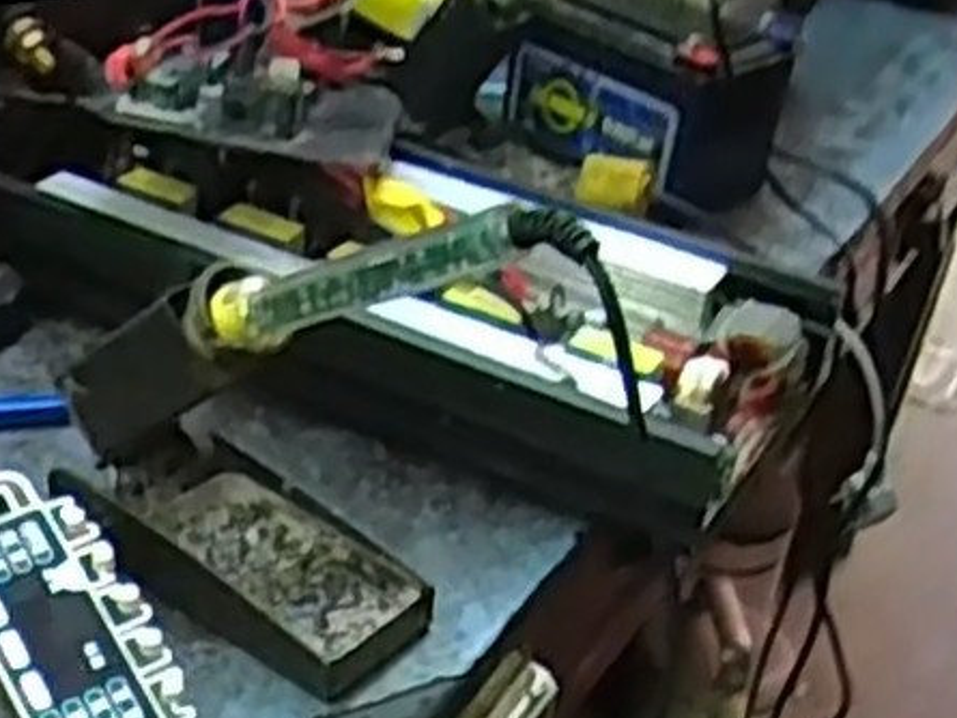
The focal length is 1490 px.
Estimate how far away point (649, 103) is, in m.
0.886
